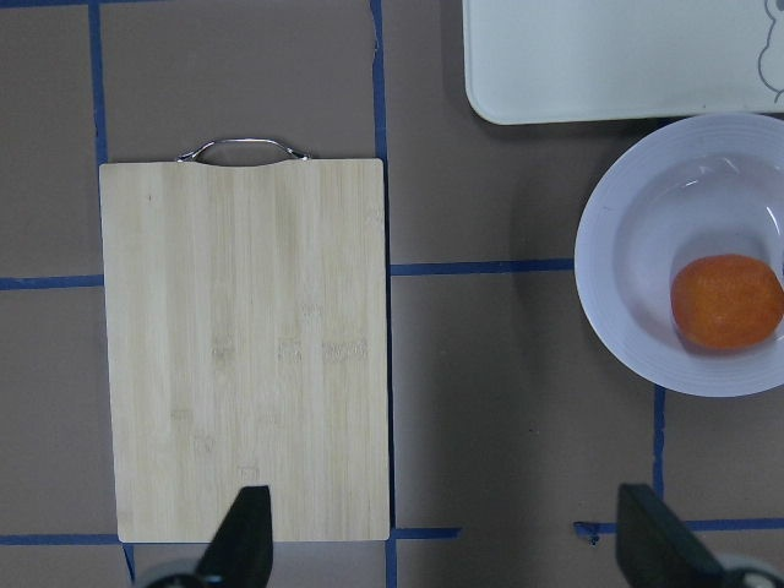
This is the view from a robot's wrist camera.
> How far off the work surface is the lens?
49.6 cm
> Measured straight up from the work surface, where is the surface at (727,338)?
6.5 cm
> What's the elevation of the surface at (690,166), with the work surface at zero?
2.7 cm
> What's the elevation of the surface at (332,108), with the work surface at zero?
0.0 cm
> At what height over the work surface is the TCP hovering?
34.0 cm
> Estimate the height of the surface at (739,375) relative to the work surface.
1.8 cm
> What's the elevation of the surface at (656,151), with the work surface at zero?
3.0 cm
